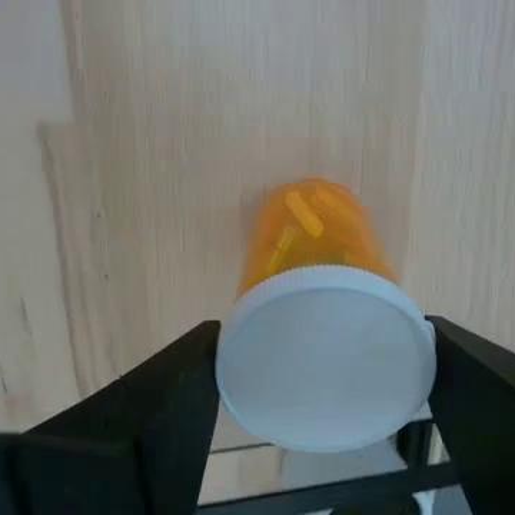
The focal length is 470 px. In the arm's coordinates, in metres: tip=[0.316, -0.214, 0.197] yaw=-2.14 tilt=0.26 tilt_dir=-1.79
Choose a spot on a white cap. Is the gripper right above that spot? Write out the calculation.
White cap: at (325, 352)
Going straight down, the gripper lands at: (319, 337)
Gap right in the image: about -0.006 m
Gap up in the image: about 0.006 m (as if seen from straight overhead; perspective puts the point's pixel below the landing spot)
Image right, in the arm's axes = (cos(yaw), sin(yaw)) = (cos(-2.14), sin(-2.14)) = (-0.539, -0.842)
Image up, in the arm's axes = (-sin(yaw), cos(yaw)) = (0.842, -0.539)
Move = gap right * image right + gap up * image up = -0.006 * (-0.539, -0.842) + 0.006 * (0.842, -0.539) = (0.008, 0.002) m
New position = tip + move = (0.316, -0.214) + (0.008, 0.002) = (0.324, -0.212) m
Length of the move = sqrt(0.008^2 + 0.002^2) = 0.008 m
Lined up (within 0.02 m)? 0.008 < 0.02, so yes
